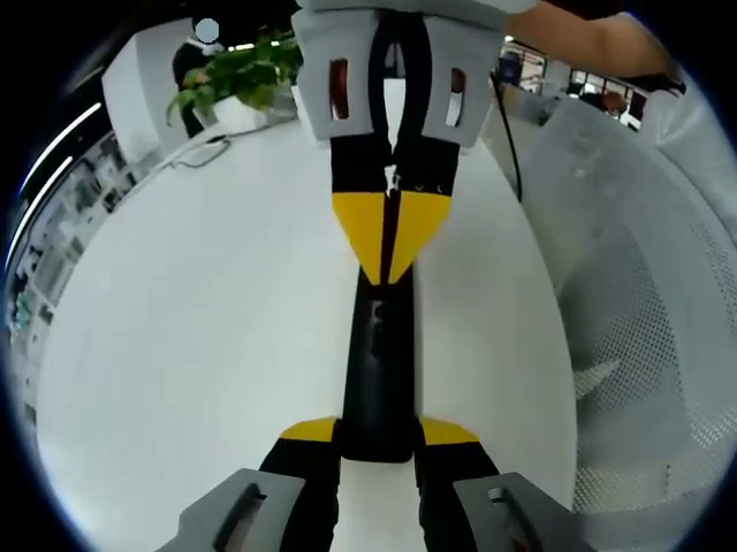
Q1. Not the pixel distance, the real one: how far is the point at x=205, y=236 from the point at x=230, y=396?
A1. 19.8 centimeters

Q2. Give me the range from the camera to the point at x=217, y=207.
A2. 26.2 centimeters

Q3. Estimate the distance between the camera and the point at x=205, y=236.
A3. 22.9 centimeters

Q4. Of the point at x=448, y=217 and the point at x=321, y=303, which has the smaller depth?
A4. The point at x=321, y=303

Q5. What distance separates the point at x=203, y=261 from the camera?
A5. 20.5 centimeters

